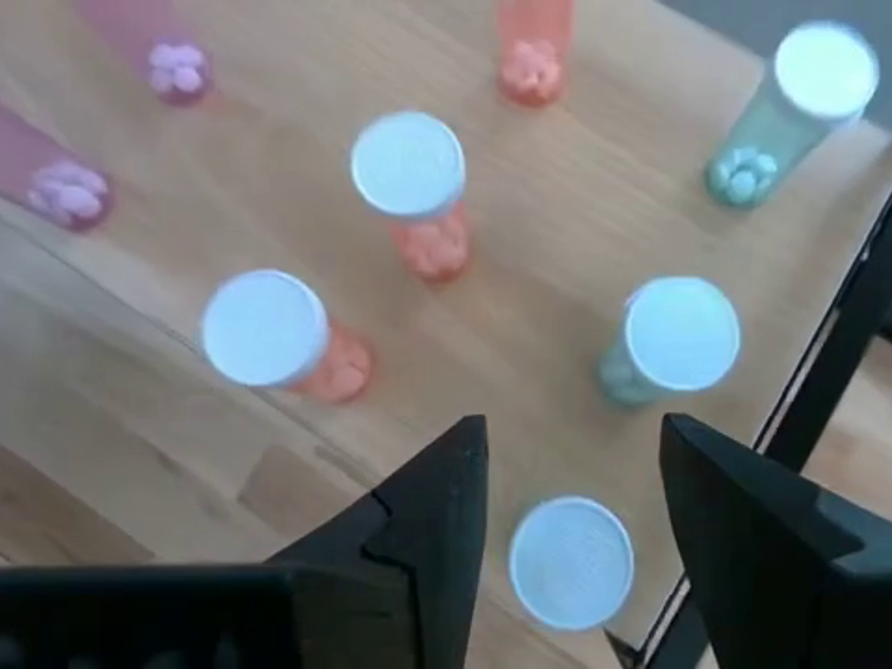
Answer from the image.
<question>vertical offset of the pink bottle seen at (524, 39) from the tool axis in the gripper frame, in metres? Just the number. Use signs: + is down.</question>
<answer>-0.076</answer>
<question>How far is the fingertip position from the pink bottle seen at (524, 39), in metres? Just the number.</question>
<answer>0.136</answer>
